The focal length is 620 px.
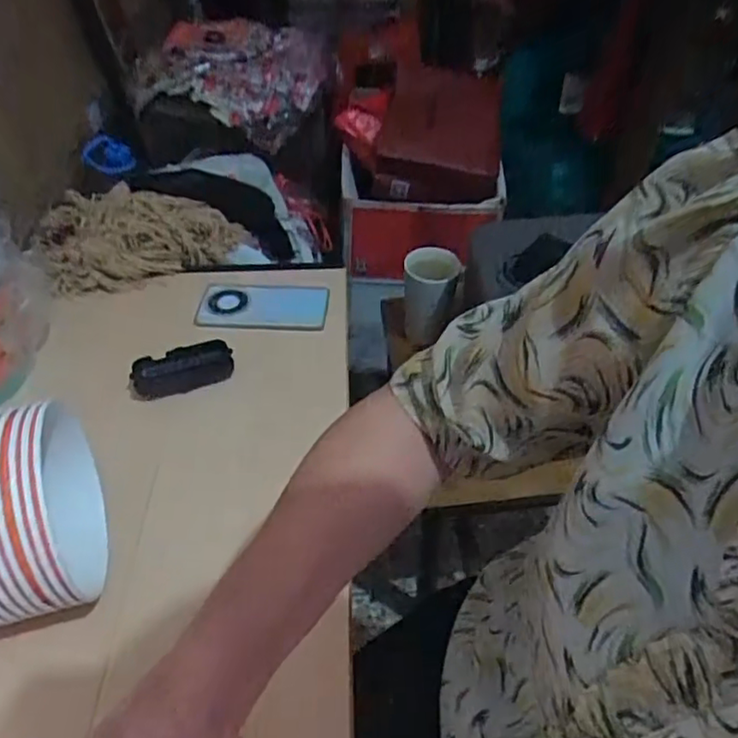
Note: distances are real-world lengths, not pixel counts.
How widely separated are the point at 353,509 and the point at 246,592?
0.09 metres

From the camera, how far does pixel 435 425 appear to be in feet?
1.29

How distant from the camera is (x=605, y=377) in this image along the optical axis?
12.37 inches

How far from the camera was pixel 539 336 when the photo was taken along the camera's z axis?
1.090 feet

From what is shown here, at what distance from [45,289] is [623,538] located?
0.72 meters

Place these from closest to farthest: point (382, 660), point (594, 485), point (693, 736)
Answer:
point (693, 736)
point (594, 485)
point (382, 660)

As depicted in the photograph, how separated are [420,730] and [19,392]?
1.787ft

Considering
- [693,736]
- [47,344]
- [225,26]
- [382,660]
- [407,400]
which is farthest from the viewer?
[225,26]

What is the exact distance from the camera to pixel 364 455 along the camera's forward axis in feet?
1.24

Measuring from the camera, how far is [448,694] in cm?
46.4

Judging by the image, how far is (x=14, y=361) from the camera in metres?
0.67

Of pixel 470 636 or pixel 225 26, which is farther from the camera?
pixel 225 26

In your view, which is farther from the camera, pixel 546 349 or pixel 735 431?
pixel 546 349

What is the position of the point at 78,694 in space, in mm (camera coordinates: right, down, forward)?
(-223, 250, 474)

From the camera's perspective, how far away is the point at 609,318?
0.30 meters

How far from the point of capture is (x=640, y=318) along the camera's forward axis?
29.2 cm

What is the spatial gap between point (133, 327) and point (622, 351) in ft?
2.10

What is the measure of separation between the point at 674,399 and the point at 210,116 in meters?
1.29

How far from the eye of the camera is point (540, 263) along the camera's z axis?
2.628 feet

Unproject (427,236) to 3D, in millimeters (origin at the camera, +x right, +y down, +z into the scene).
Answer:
(133, -301, 1406)

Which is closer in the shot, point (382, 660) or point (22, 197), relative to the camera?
point (382, 660)

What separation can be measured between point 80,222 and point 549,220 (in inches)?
26.88

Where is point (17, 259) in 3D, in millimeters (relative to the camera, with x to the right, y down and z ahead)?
(-373, -116, 656)
